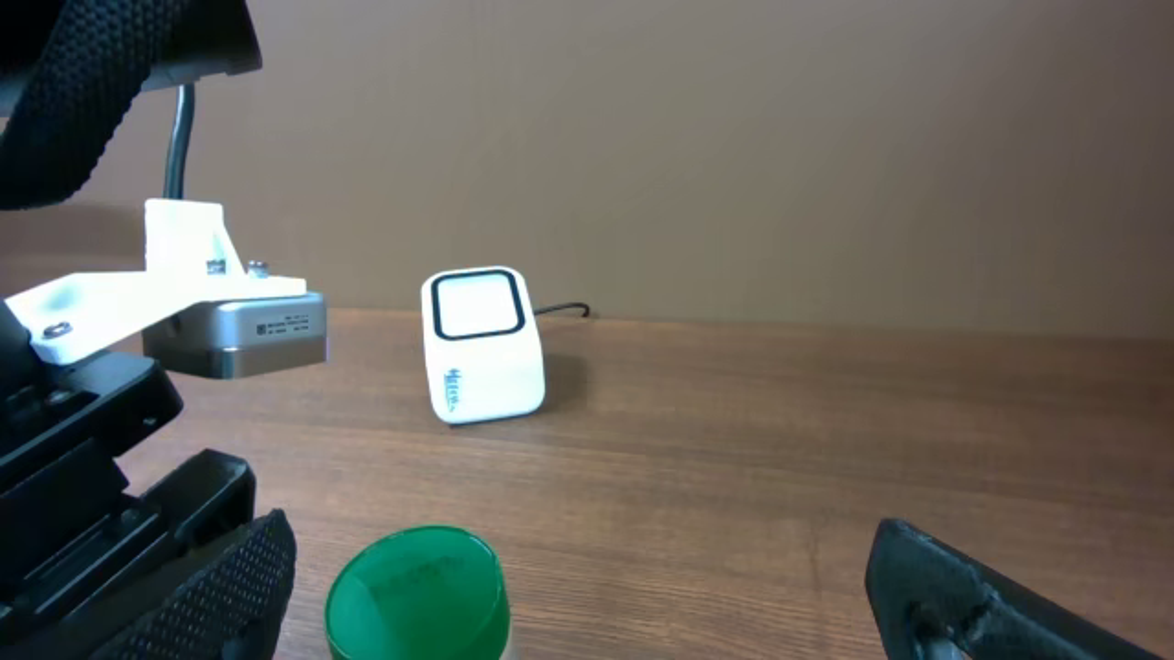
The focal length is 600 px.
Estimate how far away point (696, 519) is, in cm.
37.3
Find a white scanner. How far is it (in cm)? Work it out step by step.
Location: (483, 347)
Opposite edges: (424, 351), (538, 337)
Apparent size = √((538 - 424)² + (351 - 337)²) = 115 px
True size ≈ 9.0 cm
Depth = focal length · true size / apparent size = 600 · 9.0 / 115 = 47.0 cm
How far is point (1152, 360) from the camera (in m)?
0.536
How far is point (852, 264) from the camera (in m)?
0.588
